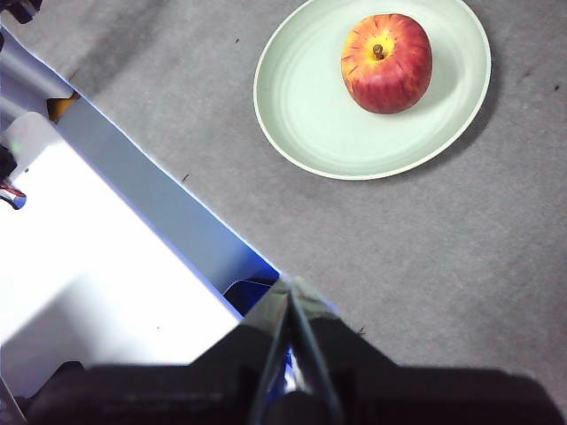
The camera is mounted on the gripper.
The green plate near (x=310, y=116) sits 368 mm from the camera.
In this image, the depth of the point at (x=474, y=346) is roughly 280 mm.
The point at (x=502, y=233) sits 296 mm from the camera.
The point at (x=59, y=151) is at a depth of 465 mm.
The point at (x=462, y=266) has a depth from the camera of 297 mm.
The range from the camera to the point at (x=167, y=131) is 412 mm.
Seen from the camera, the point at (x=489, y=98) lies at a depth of 329 mm.
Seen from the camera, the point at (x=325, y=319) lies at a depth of 100 mm.
